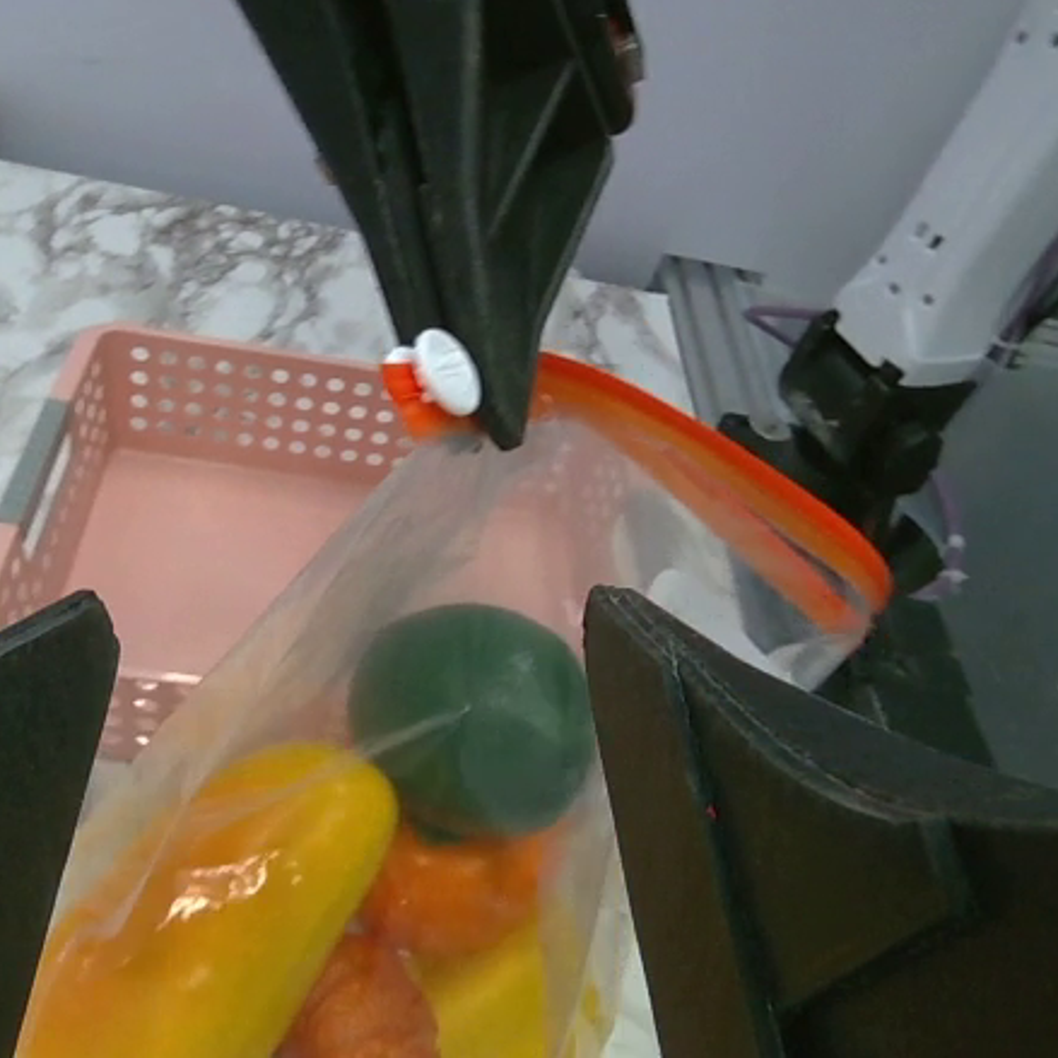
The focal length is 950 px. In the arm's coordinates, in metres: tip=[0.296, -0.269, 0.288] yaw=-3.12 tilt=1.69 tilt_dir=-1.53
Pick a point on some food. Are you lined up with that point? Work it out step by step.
Food: pixel (471, 782)
Spot straight below the gripper: (280, 933)
Gap right in the picture ≈ 0.050 m
Gap up in the picture ≈ 0.041 m
Picture right, in the arm's axes = (cos(yaw), sin(yaw)) = (cos(-3.12), sin(-3.12)) = (-1.000, -0.022)
Picture up, in the arm's axes = (-sin(yaw), cos(yaw)) = (0.022, -1.000)
Move = gap right * picture right + gap up * picture up = 0.050 * (-1.000, -0.022) + 0.041 * (0.022, -1.000) = (-0.049, -0.042) m
Target = tip + move = (0.296, -0.269) + (-0.049, -0.042) = (0.247, -0.311) m
Length of the move = sqrt((-0.049)^2 + (-0.042)^2) = 0.065 m
Lined up (within 0.02 m)? 0.065 >= 0.02, so no
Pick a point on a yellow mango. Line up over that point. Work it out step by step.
Yellow mango: pixel (194, 955)
Spot straight below the gripper: (280, 933)
Gap right in the picture ≈ -0.020 m
Gap up in the picture ≈ -0.007 m
Picture right, in the arm's axes = (cos(yaw), sin(yaw)) = (cos(-3.12), sin(-3.12)) = (-1.000, -0.022)
Picture up, in the arm's axes = (-sin(yaw), cos(yaw)) = (0.022, -1.000)
Move = gap right * picture right + gap up * picture up = -0.020 * (-1.000, -0.022) + (-0.007) * (0.022, -1.000) = (0.020, 0.007) m
Target = tip + move = (0.296, -0.269) + (0.020, 0.007) = (0.316, -0.262) m
Length of the move = sqrt(0.020^2 + 0.007^2) = 0.021 m
Lined up before the move (within 0.02 m)? 0.021 >= 0.02, so no
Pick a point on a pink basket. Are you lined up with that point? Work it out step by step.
Pink basket: pixel (186, 468)
Spot straight below the gripper: (280, 933)
Gap right in the picture ≈ -0.065 m
Gap up in the picture ≈ 0.304 m
Picture right, in the arm's axes = (cos(yaw), sin(yaw)) = (cos(-3.12), sin(-3.12)) = (-1.000, -0.022)
Picture up, in the arm's axes = (-sin(yaw), cos(yaw)) = (0.022, -1.000)
Move = gap right * picture right + gap up * picture up = -0.065 * (-1.000, -0.022) + 0.304 * (0.022, -1.000) = (0.072, -0.303) m
Target = tip + move = (0.296, -0.269) + (0.072, -0.303) = (0.368, -0.572) m
Length of the move = sqrt(0.072^2 + (-0.303)^2) = 0.311 m
Lined up (within 0.02 m)? 0.311 >= 0.02, so no
